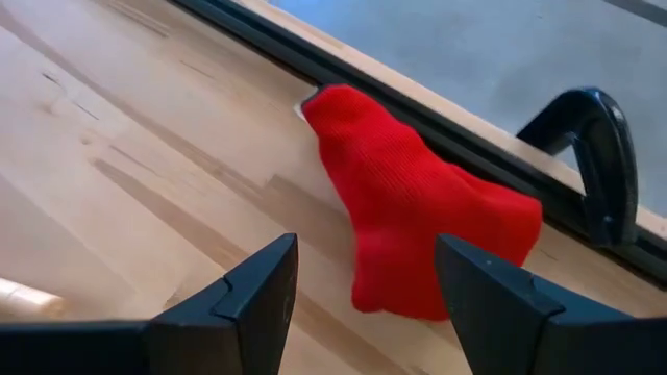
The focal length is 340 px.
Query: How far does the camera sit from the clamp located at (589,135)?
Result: That's 19.4 centimetres.
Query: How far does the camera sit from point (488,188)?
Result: That's 17.1 centimetres.
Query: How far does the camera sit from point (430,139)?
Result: That's 22.8 centimetres.
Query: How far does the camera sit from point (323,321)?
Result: That's 20.3 centimetres.
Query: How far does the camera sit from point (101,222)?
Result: That's 22.8 centimetres.
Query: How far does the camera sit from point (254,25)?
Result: That's 25.3 centimetres.
